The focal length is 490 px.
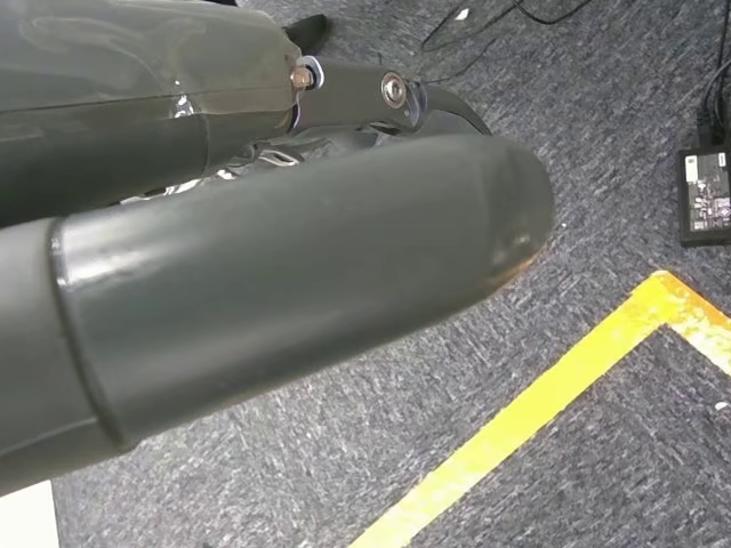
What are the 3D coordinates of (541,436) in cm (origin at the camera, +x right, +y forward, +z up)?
(21.3, 59.2, -19.6)

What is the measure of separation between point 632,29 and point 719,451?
56.0 cm

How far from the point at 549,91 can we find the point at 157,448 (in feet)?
3.185

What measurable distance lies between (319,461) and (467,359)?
28.9cm

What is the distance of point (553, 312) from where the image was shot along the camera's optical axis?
0.632 metres

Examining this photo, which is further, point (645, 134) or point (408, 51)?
point (408, 51)

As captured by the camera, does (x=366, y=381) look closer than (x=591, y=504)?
No

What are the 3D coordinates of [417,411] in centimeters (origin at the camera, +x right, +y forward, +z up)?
(7.3, 69.5, -19.5)

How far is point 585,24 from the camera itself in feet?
2.417

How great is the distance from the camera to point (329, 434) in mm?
766

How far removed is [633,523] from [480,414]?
201 mm

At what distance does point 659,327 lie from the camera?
56.0cm

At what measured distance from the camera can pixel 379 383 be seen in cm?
74.5

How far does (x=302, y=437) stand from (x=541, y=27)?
2.494 ft

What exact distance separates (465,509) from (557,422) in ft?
0.527

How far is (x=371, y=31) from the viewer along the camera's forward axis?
1011 mm

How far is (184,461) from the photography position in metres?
0.935

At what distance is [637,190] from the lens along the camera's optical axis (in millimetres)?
621

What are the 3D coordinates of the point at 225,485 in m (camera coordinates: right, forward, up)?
(-0.247, 0.859, -0.375)

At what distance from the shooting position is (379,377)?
74.8 cm

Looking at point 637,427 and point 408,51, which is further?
point 408,51
